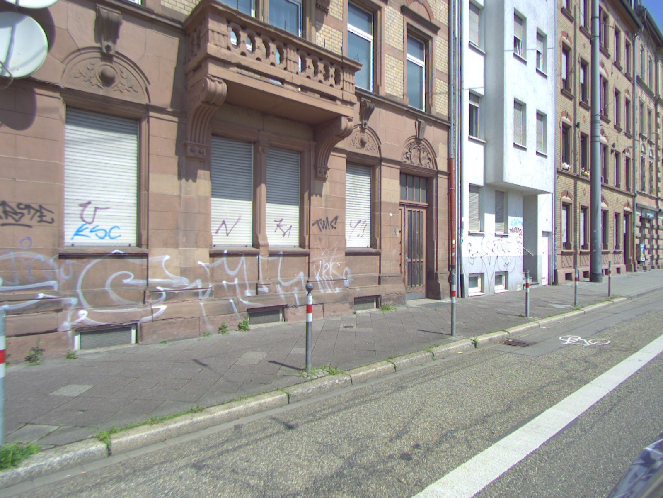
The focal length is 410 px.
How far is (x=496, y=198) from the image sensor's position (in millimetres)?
13486

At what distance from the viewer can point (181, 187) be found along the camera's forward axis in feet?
21.5

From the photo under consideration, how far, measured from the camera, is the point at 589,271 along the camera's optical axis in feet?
64.1

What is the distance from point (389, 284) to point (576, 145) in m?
13.7

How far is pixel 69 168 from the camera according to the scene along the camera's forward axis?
19.0 ft

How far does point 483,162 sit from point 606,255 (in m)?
12.6

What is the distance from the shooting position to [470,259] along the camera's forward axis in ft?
40.8

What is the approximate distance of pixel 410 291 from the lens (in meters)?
11.1

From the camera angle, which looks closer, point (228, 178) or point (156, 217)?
point (156, 217)

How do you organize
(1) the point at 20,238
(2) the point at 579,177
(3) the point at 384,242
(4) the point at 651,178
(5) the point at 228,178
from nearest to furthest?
(1) the point at 20,238
(5) the point at 228,178
(3) the point at 384,242
(2) the point at 579,177
(4) the point at 651,178

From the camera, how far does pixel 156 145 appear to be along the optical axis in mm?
6366

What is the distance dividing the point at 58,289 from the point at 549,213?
648 inches

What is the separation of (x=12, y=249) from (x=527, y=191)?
617 inches

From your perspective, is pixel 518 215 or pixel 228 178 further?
pixel 518 215

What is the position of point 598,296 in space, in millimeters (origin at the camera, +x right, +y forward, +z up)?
(8151, 12640, -1389)

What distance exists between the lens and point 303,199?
8.45 metres

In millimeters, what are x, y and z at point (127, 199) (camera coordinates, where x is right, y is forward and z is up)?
(-3156, 6317, 732)

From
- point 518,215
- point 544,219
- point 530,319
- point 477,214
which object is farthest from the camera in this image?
point 544,219

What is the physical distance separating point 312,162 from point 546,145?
1050 centimetres

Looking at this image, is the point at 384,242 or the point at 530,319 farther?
the point at 384,242

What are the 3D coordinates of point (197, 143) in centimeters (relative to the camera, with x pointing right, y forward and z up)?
(-219, 668, 166)

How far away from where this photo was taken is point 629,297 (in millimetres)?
13006

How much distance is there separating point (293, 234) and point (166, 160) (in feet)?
9.38
